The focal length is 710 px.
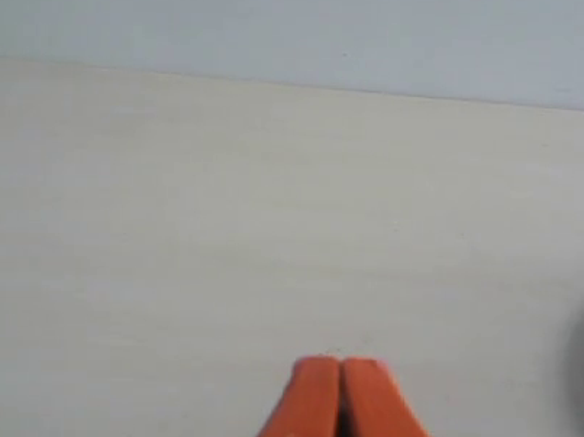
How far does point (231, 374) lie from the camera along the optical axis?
0.36 meters

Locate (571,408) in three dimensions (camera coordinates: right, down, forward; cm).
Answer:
(13.8, 9.4, 34.4)

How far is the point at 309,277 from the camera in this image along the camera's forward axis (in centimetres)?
42.6

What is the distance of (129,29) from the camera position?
652 millimetres

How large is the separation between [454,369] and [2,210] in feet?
1.00

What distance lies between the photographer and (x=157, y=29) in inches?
25.56

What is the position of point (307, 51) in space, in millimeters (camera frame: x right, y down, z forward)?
(15, -151, 645)

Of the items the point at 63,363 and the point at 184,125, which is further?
the point at 184,125

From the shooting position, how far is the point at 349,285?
0.42 meters

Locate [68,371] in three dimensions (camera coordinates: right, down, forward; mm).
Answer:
(-109, 75, 360)

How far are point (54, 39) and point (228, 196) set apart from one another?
28.0cm

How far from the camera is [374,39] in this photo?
2.069 feet

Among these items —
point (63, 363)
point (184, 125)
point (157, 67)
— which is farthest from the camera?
point (157, 67)

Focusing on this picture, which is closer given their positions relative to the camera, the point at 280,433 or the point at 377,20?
the point at 280,433

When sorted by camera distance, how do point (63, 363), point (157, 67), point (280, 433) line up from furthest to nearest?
point (157, 67), point (63, 363), point (280, 433)

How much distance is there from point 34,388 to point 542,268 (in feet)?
0.97

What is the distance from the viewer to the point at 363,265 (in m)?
0.44

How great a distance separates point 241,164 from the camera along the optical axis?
1.766 ft

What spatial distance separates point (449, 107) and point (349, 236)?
23.3 centimetres

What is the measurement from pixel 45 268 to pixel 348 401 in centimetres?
36.3

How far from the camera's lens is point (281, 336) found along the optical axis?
0.38m

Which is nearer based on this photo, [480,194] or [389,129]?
[480,194]
